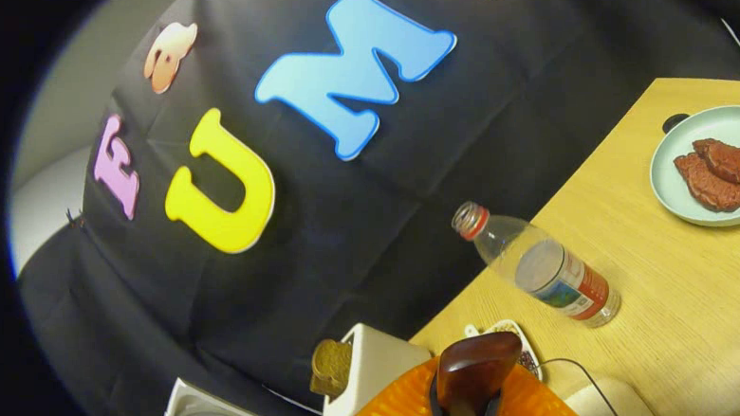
1. Estimate how far from the lens the wooden table @ (706, 278) is. Roughly is fine. Use a full sentence.
Measured from the camera, the wooden table @ (706, 278) is 15 centimetres away.
2. how far past the wooden spoon @ (476, 365) is the plastic bottle @ (546, 266), depth-wise
Roughly is fine. Use a full sentence.
The difference in camera distance, the plastic bottle @ (546, 266) minus the wooden spoon @ (476, 365), is 15 centimetres.
3. Looking at this photo, what's the depth of the point at (681, 305)? Roughly is fine. Use a full sentence.
The point at (681, 305) sits 16 centimetres from the camera.
4. What's the z-distance of the point at (441, 272) from the camera? Roughly is fine. Use a full sentence.
The distance between the lens and the point at (441, 272) is 63 centimetres.
5. How far does the camera sit from the point at (515, 292)? Roughly is fine. Use a full sentence.
Seen from the camera, the point at (515, 292) lies at a depth of 43 centimetres.
6. Can you tell how far the point at (601, 352) is from the camera? Roughly is fine. Use a full sentence.
The point at (601, 352) has a depth from the camera of 22 centimetres.
7. Is the distance from the camera to the point at (575, 69) greater than the distance to the point at (527, 318)?
Yes.
